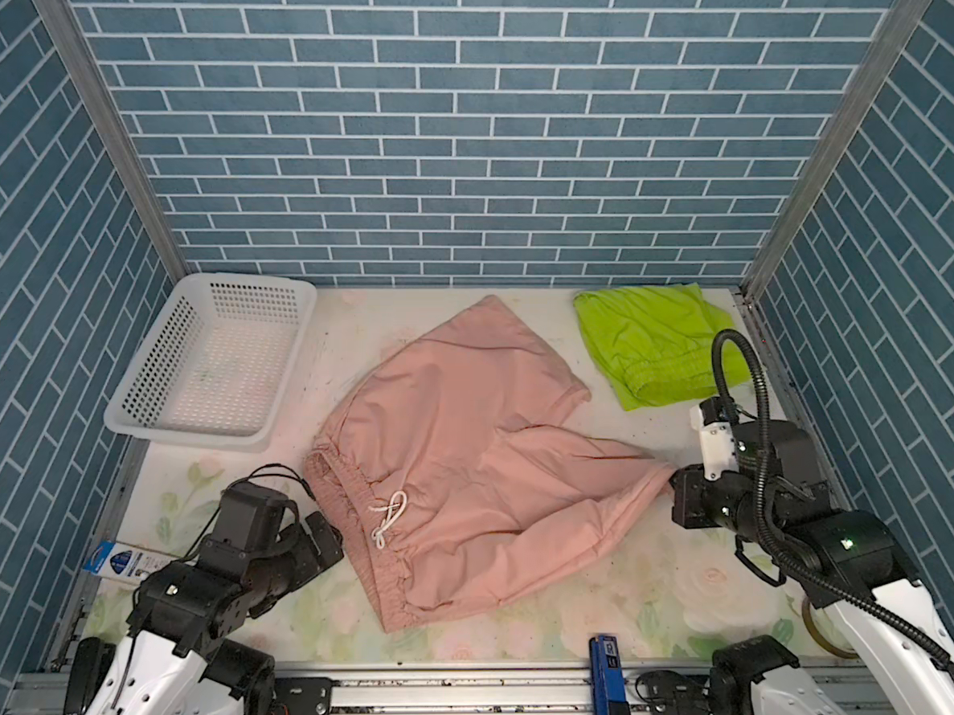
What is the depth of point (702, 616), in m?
0.834
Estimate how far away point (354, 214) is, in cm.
114.3
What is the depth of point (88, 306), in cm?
93.9
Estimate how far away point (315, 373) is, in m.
1.109
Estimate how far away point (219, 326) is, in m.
1.172
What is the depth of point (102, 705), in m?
0.468
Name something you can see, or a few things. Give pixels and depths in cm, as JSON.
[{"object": "blue handheld tool", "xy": [605, 653], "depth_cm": 76.5}]
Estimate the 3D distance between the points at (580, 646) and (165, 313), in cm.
88.2
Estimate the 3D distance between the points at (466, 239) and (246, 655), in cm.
80.6
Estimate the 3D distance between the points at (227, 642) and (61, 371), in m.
0.471
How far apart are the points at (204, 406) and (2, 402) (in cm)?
33.4
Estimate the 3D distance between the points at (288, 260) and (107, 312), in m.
0.366
